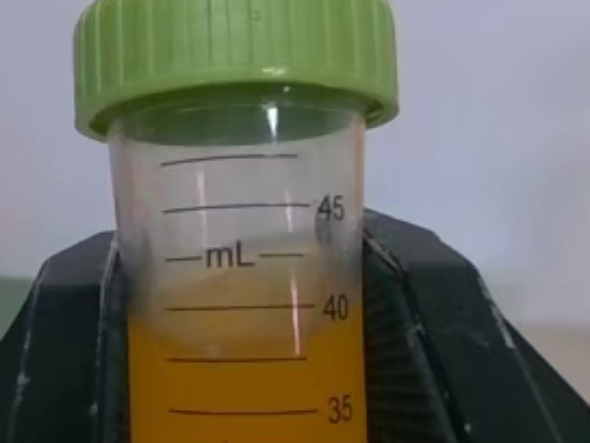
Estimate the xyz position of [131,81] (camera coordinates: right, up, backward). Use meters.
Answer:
(-0.015, 0.013, -0.078)

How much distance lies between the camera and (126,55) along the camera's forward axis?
0.078 meters

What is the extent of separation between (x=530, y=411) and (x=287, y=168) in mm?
30

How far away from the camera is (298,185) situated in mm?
83

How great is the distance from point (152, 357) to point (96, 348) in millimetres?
13

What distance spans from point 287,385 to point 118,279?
0.065 feet

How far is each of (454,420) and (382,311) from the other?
0.060 ft

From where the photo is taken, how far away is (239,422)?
0.082m

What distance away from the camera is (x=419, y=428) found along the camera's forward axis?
72mm

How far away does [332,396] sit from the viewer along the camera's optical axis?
85mm

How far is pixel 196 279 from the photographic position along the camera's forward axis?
82 mm

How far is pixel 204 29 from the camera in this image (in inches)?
2.99

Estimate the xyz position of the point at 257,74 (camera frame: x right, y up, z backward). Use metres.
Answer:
(-0.004, 0.013, -0.077)

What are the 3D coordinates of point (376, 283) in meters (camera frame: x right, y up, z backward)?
(0.008, -0.006, -0.087)

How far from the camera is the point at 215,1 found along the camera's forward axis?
0.249 ft

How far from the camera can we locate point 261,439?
82mm
